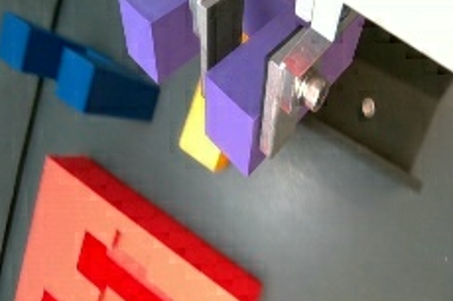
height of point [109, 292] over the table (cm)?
4.4
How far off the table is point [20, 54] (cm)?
10.0
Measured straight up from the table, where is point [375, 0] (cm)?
21.7
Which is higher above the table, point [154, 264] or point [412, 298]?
point [154, 264]
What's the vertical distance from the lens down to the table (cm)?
29.5
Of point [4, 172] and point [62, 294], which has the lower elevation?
point [4, 172]
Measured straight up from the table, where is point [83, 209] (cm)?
5.4
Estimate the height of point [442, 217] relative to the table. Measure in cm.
0.0
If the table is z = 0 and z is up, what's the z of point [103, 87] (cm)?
8.5
